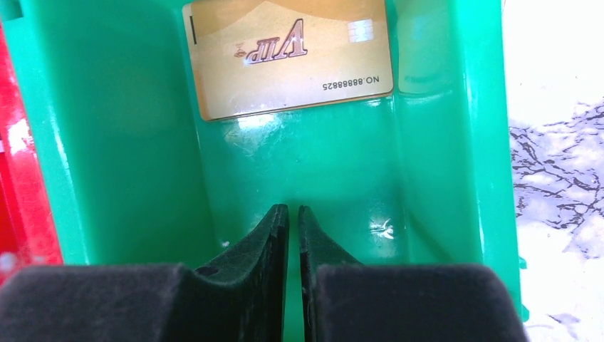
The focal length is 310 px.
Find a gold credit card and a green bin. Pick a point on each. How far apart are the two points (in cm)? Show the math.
Gold credit card: at (288, 53), depth ≈ 13.8 cm
Green bin: at (167, 181), depth ≈ 12.3 cm
Gap in the image plane ≈ 7.4 cm
Depth gap = 13.8 - 12.3 = 1.5 cm
Straight-line distance = √(gap in the image plane² + depth gap²) = √(7.4² + 1.5²) = 7.6 cm
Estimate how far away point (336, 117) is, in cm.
14.4
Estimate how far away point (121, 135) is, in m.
0.102
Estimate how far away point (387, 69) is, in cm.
13.4
